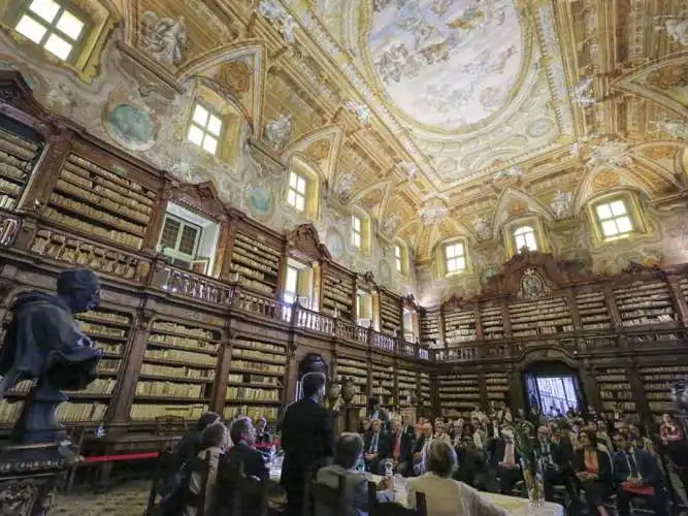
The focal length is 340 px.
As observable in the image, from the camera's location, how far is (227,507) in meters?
2.01

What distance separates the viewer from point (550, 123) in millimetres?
11666

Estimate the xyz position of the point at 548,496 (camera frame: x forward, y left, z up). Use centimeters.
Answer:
(423, -252, -295)

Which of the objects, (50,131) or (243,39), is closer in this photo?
(50,131)

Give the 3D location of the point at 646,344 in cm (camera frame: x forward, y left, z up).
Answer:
(1012, -887, -254)

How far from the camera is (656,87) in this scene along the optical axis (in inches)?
370

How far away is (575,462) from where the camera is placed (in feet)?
14.8

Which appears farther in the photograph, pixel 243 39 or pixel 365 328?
pixel 365 328

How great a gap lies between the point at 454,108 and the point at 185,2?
8393mm

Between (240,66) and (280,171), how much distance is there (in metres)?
2.89

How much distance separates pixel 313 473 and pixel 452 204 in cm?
1486

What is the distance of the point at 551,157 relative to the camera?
1290 centimetres

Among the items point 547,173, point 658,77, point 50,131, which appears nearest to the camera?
point 50,131

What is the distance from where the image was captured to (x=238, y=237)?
27.1 feet

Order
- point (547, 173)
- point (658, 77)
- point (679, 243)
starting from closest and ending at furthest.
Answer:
point (658, 77), point (679, 243), point (547, 173)

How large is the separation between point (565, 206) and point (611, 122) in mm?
3611

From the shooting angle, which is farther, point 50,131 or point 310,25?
point 310,25

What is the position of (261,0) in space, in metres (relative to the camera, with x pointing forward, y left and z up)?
(7.93, 1.94, 6.03)

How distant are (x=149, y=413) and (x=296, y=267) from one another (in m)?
5.41

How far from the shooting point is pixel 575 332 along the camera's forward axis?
37.5ft

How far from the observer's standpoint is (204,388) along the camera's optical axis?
637 centimetres

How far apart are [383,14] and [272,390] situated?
9.80 m

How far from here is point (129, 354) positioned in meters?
5.46
